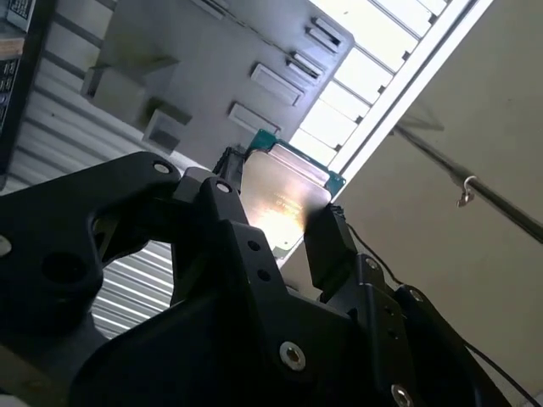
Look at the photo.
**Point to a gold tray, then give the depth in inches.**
not in frame

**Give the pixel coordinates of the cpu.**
x=287, y=187

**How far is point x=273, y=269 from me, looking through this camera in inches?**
around 3.2 inches

